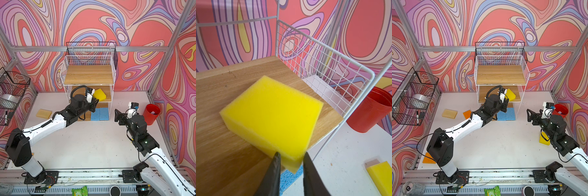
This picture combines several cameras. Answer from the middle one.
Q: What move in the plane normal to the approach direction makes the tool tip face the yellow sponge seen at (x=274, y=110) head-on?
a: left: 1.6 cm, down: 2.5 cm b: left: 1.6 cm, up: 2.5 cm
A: b
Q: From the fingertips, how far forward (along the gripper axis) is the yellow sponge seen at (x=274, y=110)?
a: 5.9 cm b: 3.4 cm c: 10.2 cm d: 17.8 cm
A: b
